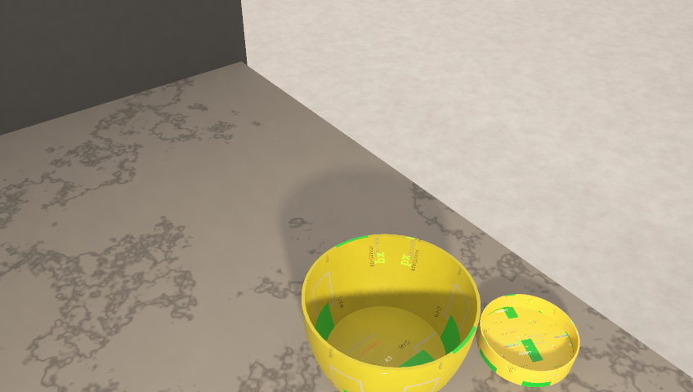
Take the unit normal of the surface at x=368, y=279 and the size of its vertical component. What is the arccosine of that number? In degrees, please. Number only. 75
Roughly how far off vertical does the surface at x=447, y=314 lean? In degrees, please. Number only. 17
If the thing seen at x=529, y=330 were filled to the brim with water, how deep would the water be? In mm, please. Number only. 19
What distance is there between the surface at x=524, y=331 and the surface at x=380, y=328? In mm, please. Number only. 154
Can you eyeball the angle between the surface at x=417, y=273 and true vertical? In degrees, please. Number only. 10
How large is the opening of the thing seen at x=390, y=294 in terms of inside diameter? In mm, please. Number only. 161
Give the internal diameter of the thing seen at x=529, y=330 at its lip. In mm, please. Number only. 97
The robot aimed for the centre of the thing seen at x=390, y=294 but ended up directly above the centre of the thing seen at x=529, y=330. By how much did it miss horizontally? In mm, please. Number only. 149
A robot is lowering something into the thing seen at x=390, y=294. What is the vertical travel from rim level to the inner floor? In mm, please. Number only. 90
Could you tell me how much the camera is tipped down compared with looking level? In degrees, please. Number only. 39
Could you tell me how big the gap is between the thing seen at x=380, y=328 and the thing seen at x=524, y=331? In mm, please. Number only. 24
